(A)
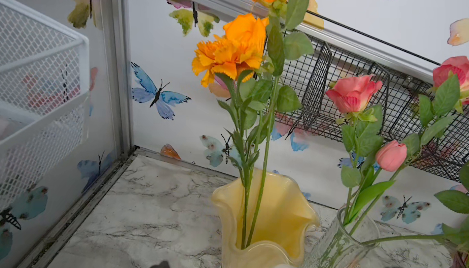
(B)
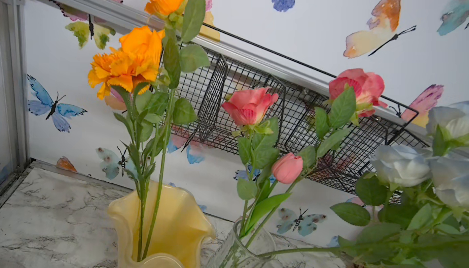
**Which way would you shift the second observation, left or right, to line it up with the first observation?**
right

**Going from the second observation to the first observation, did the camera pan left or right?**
left

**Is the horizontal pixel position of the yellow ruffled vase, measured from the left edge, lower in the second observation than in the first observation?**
yes

